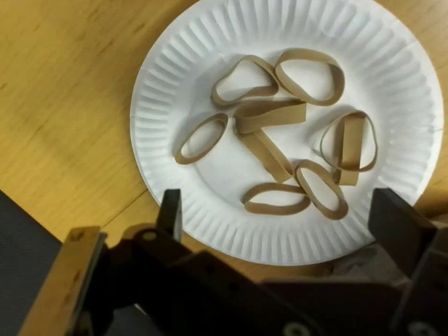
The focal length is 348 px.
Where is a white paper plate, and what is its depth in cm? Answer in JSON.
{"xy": [168, 65], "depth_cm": 26.2}
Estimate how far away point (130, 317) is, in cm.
41.4
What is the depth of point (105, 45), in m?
0.272
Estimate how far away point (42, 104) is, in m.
0.309
